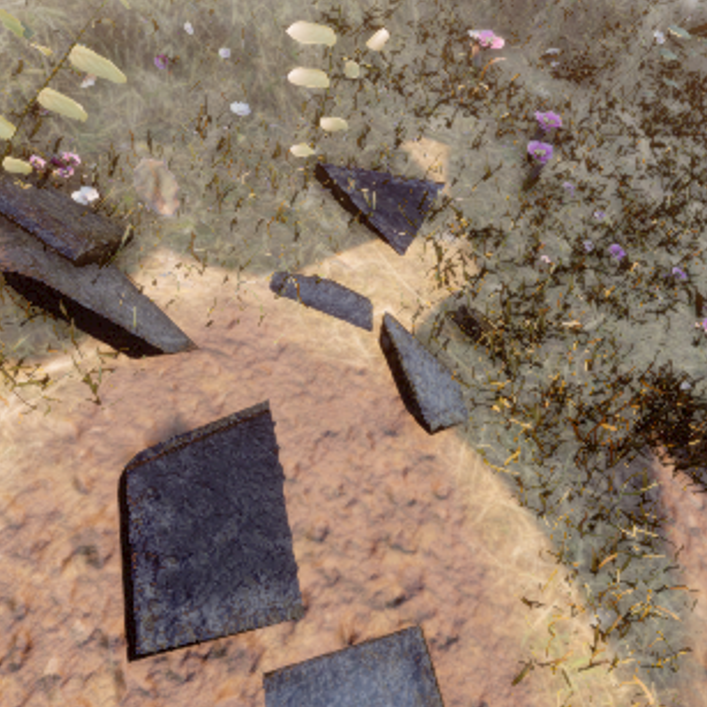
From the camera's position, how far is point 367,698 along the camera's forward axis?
16.7 feet

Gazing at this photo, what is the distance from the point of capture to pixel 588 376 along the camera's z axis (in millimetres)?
7132

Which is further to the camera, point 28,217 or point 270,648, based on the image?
point 28,217

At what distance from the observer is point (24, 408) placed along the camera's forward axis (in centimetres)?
594

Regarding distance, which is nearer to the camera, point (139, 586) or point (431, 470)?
point (139, 586)

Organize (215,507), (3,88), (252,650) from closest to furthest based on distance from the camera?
(252,650) < (215,507) < (3,88)

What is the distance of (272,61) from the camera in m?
8.39

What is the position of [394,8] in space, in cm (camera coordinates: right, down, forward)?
(58, -474, 961)

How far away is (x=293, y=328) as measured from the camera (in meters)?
6.86

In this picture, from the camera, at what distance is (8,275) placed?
6.07 metres

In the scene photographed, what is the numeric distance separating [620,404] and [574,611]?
6.54 feet

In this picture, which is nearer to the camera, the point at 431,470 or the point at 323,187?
the point at 431,470

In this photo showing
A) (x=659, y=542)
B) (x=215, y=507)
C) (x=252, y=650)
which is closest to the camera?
(x=252, y=650)

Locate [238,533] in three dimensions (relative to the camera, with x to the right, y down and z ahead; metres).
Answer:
(-0.78, 1.25, 5.62)

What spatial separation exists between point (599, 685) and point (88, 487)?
3928mm

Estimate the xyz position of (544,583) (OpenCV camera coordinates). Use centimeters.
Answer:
(152, 176, 584)

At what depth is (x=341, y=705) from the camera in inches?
200

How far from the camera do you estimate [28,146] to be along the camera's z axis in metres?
7.21

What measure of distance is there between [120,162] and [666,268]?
6.22m

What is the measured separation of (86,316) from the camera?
20.2ft

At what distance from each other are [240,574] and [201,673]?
631mm

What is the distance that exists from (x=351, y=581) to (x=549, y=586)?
155 cm

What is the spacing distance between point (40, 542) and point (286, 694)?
6.28 ft
